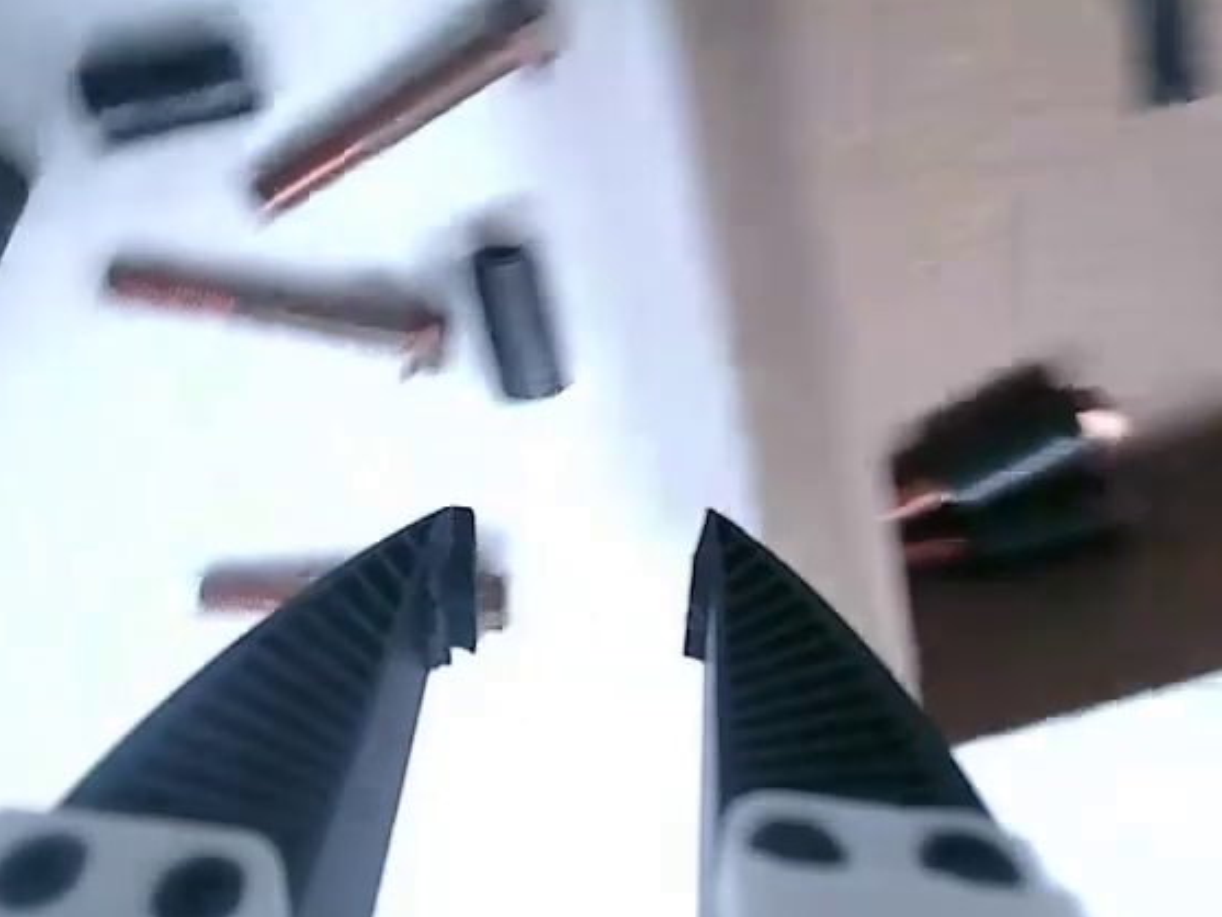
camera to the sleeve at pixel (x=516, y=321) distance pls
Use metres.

0.22 m

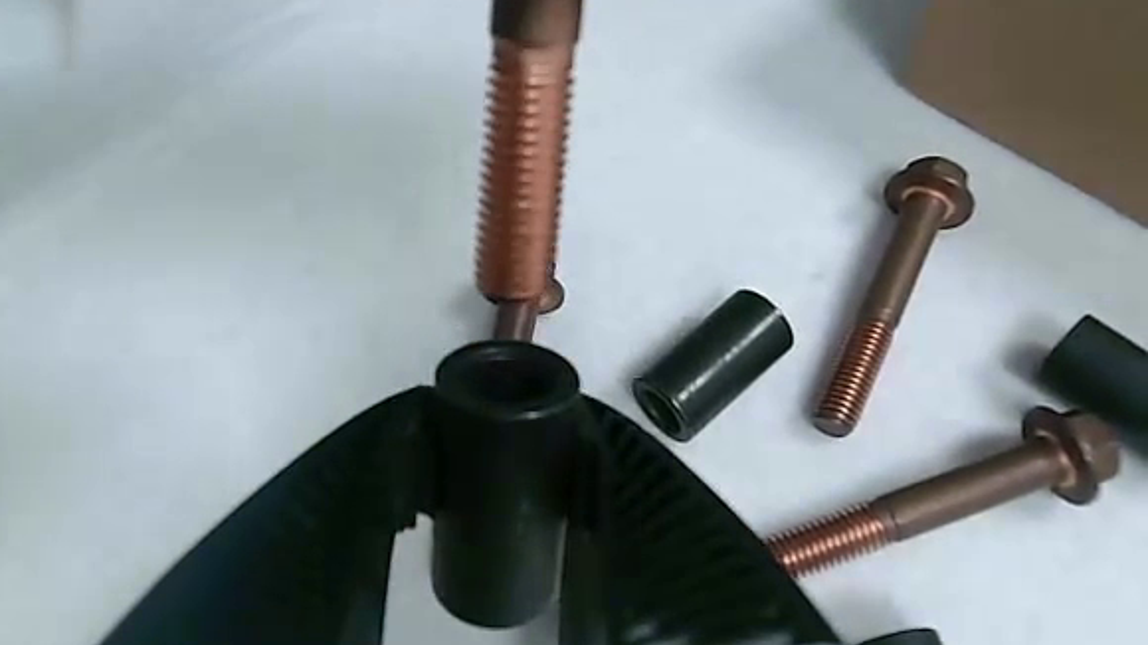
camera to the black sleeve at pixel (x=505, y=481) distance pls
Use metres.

0.11 m

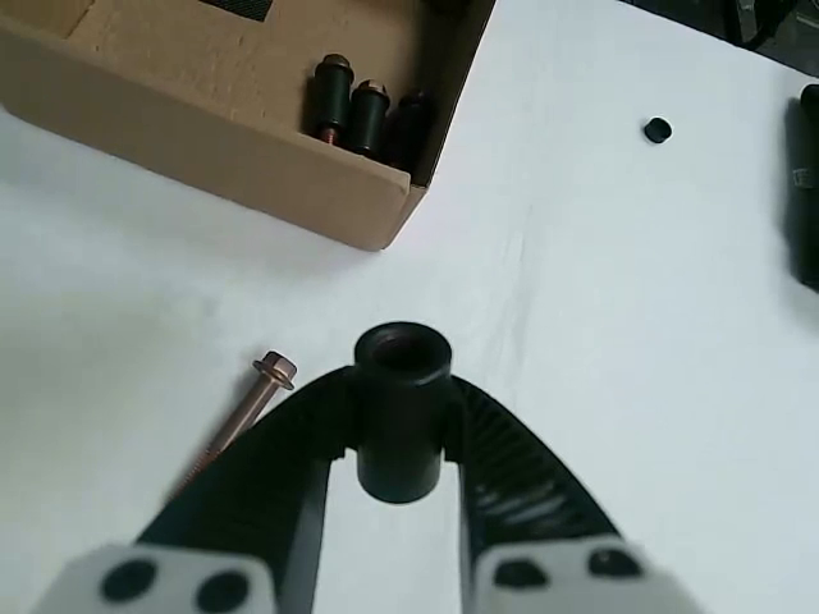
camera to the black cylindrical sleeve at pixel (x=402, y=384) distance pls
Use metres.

0.11 m

